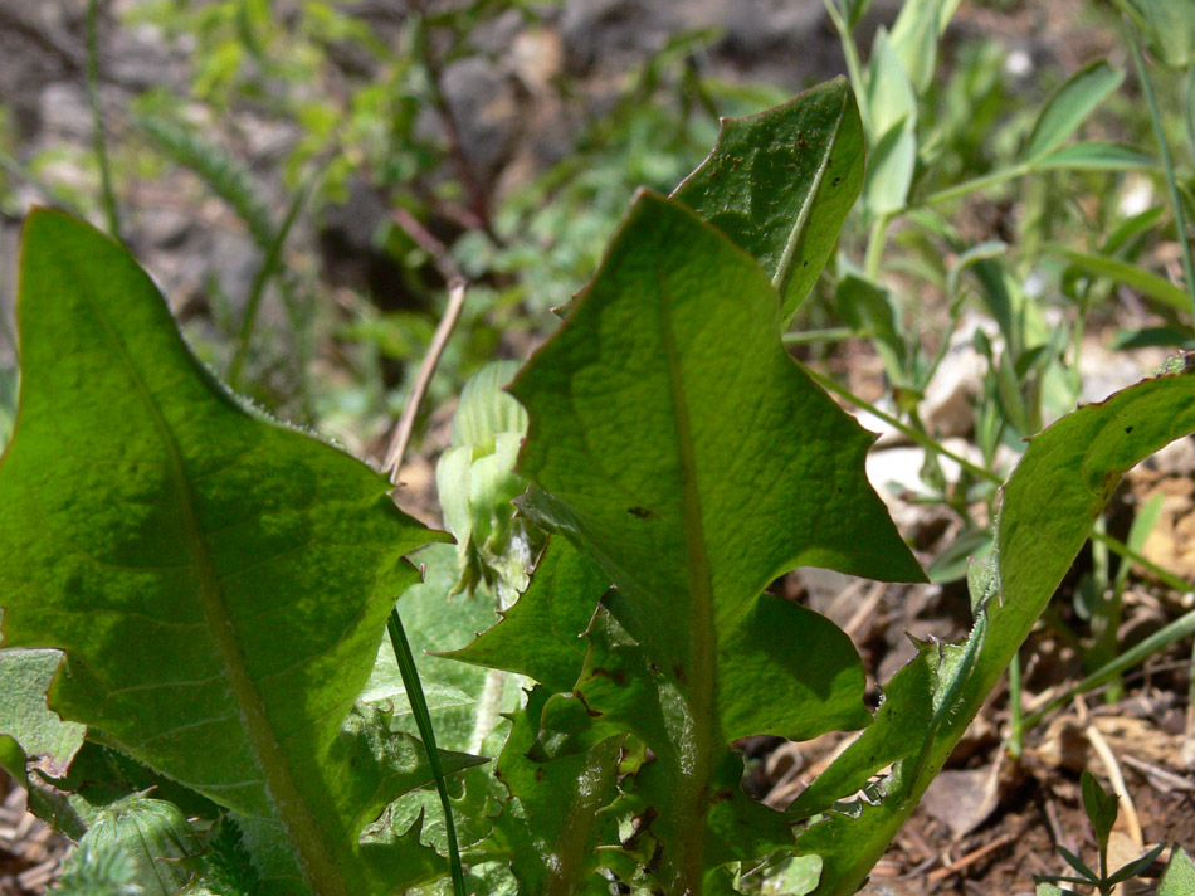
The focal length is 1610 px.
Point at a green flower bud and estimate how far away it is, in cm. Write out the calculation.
Location: (483, 478)
Edge pixels: (481, 583), (488, 363)
Span in pixels = sqrt((488 - 481)^2 + (583 - 363)^2) = 220 px
Actual span ≈ 2.4 cm
Distance = focal length * actual span / span in pixels = 1610 * 2.4 / 220 = 17.6 cm
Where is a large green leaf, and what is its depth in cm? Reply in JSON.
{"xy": [200, 588], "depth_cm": 14.8}
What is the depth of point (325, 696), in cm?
15.6
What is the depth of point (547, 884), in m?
0.17
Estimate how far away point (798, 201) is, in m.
0.15
